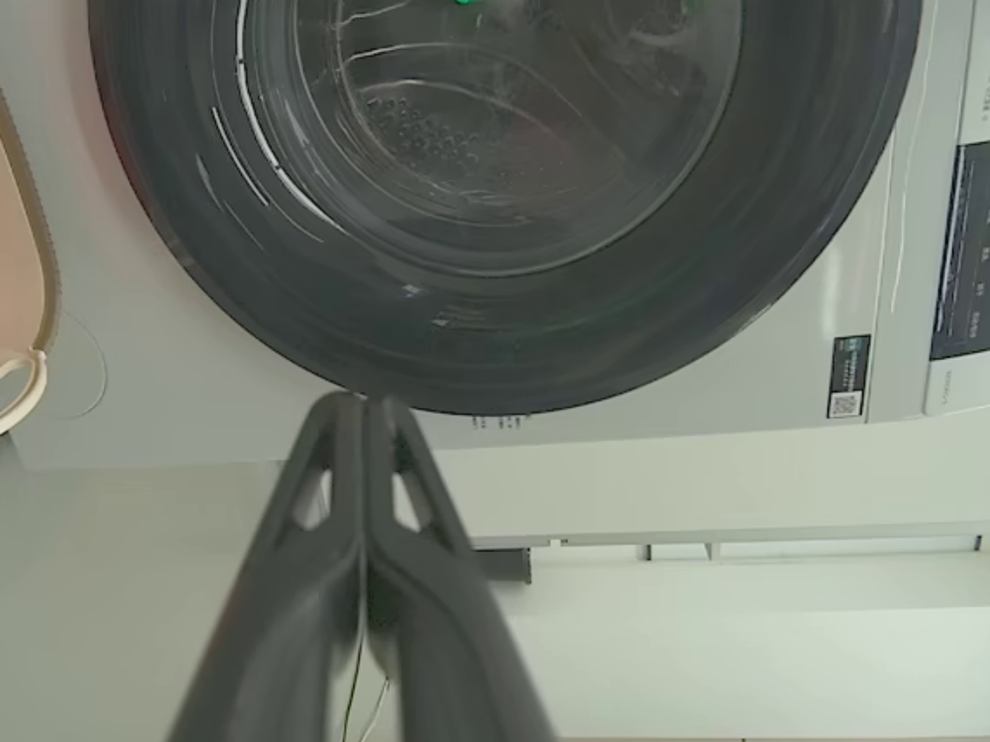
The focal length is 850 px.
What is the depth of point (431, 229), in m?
0.544
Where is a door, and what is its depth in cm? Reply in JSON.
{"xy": [504, 44], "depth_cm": 50.7}
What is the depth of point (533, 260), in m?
0.532
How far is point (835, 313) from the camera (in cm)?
54.9
